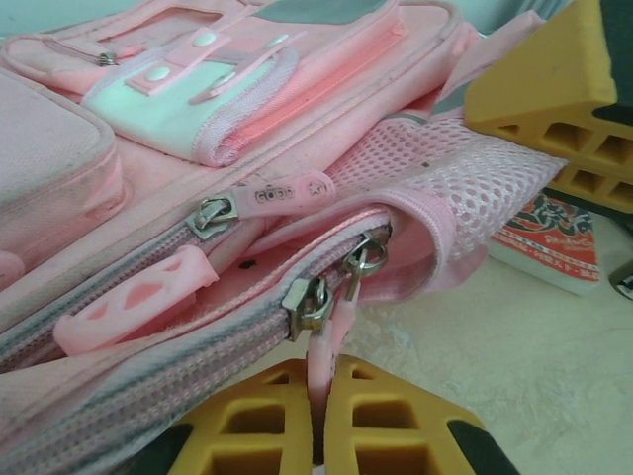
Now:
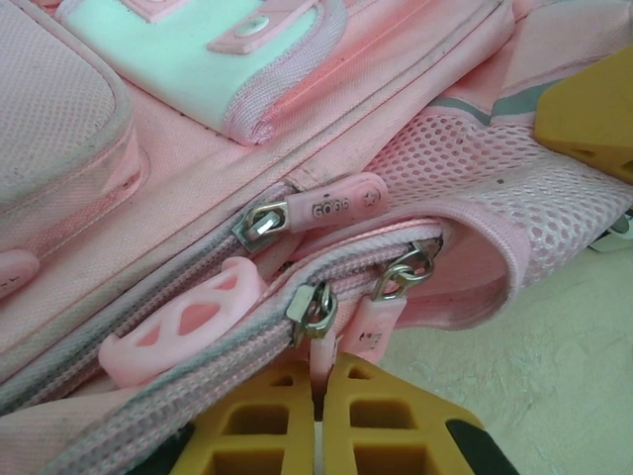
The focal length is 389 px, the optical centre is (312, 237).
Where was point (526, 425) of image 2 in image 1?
[557, 450]
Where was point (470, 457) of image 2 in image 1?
on the gripper
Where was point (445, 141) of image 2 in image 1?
moved
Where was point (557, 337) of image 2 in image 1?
[590, 376]
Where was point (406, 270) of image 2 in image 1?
moved
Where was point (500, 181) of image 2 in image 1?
moved
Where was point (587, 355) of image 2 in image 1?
[623, 396]
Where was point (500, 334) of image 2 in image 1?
[532, 367]
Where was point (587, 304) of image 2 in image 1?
[623, 349]
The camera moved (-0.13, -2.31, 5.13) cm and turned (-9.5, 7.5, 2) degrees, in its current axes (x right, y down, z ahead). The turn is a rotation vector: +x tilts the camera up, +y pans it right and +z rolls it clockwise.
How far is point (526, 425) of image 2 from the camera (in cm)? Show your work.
Match in image 1: (557, 450)
Lens distortion: small
Corrected for the turn = (557, 450) rotated by (9.5, -7.5, -2) degrees = (483, 355)
Parallax in y = 355 - 425 = -70 px
Pixels from centre = 355 - 237 = 118 px
Depth = (focal length * move down - pixels from centre * move ahead) / parallax = (389 * (-2.31) - 118 * 5.13) / (-70) = (-898.59 - 605.34) / (-70) = -1503.93 / (-70) = 21.5 cm
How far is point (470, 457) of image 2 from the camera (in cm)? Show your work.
Match in image 1: it moves with the camera, so can't triangulate
Depth ~ 5.5 cm
